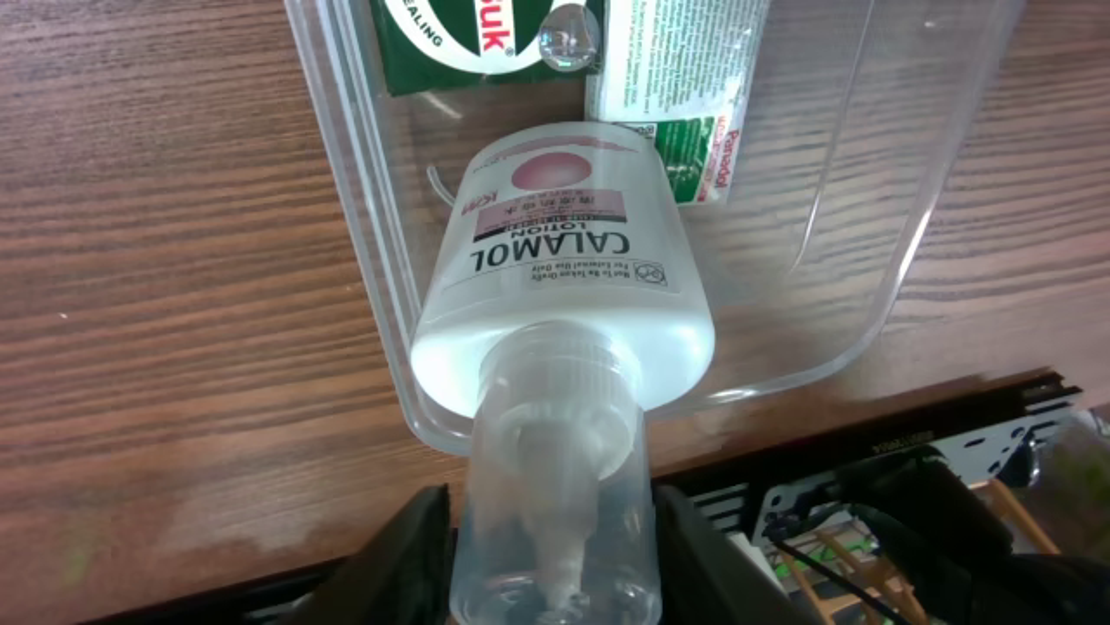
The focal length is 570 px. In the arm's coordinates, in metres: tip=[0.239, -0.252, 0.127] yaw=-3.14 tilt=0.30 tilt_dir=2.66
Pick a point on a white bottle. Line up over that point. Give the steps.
White bottle: pixel (564, 339)
Spot straight below the gripper: (456, 199)
Error right in the image ≈ 0.008 m
Error up in the image ≈ 0.021 m, ignoring height (the point only appears below the landing spot because of the viewpoint)
Image right, in the arm's axes = (cos(yaw), sin(yaw)) = (cos(-3.14), sin(-3.14)) = (-1.000, -0.002)
Image up, in the arm's axes = (-sin(yaw), cos(yaw)) = (0.002, -1.000)
Move = error right × image right + error up × image up = 0.008 × (-1.000, -0.002) + 0.021 × (0.002, -1.000) = (-0.008, -0.021) m
Target = tip + move = (0.239, -0.252) + (-0.008, -0.021) = (0.231, -0.273) m
Length of the move = √((-0.008)² + (-0.021)²) = 0.022 m
Lined up before moving (within 0.02 m)? 0.022 ≥ 0.02, so no
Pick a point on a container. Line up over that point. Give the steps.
Container: pixel (876, 68)
Spot straight below the gripper: (456, 199)
Error right in the image ≈ 0.168 m
Error up in the image ≈ 0.041 m
Image right, in the arm's axes = (cos(yaw), sin(yaw)) = (cos(-3.14), sin(-3.14)) = (-1.000, -0.002)
Image up, in the arm's axes = (-sin(yaw), cos(yaw)) = (0.002, -1.000)
Move = error right × image right + error up × image up = 0.168 × (-1.000, -0.002) + 0.041 × (0.002, -1.000) = (-0.168, -0.041) m
Target = tip + move = (0.239, -0.252) + (-0.168, -0.041) = (0.071, -0.293) m
Length of the move = √((-0.168)² + (-0.041)²) = 0.173 m
Lined up before moving (within 0.02 m)? 0.173 ≥ 0.02, so no
